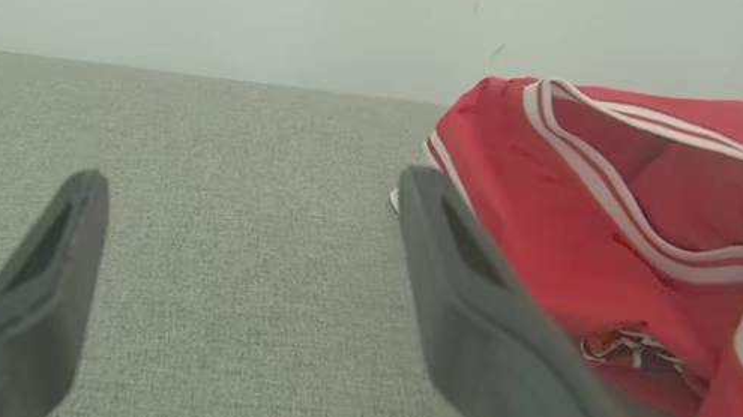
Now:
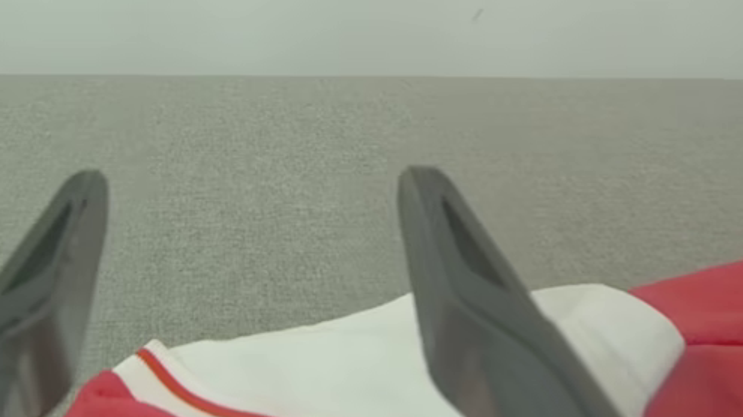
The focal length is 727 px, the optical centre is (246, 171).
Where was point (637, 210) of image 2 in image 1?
hidden
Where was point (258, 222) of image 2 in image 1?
[275, 224]
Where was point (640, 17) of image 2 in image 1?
[657, 70]
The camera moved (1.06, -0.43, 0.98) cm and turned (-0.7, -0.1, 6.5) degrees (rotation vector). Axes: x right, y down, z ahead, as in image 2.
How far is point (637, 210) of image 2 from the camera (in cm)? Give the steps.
In image 1: hidden, so can't triangulate
Estimated depth: about 34.1 cm
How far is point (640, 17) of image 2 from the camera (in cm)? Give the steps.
In image 1: (657, 70)
Lens distortion: small
Without the rotation = (657, 70) rotated by (0.7, 0.1, -6.5) degrees = (645, 15)
Disparity in x = 645 - 640 = 5 px, too small to triangulate
Estimated depth: about 67.3 cm
